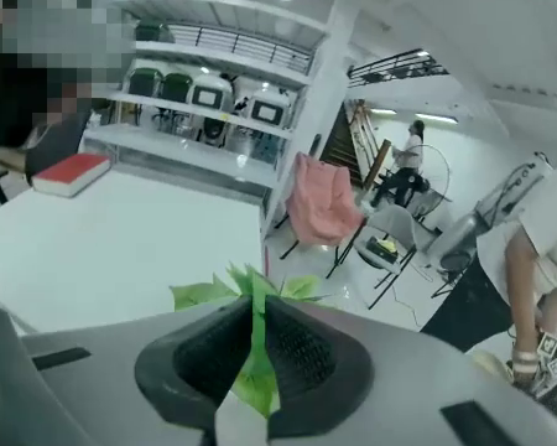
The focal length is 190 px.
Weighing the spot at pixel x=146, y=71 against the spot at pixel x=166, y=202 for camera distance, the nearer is the spot at pixel x=166, y=202.
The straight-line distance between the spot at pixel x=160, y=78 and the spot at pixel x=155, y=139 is 0.59 metres.
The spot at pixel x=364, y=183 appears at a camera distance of 4.48 metres.
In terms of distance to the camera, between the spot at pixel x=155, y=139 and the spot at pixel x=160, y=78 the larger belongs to the spot at pixel x=155, y=139.
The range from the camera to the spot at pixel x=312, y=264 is 1.88 metres.
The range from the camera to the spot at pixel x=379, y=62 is 4.25 metres.
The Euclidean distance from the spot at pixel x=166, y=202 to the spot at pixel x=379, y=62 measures 7.06 metres.
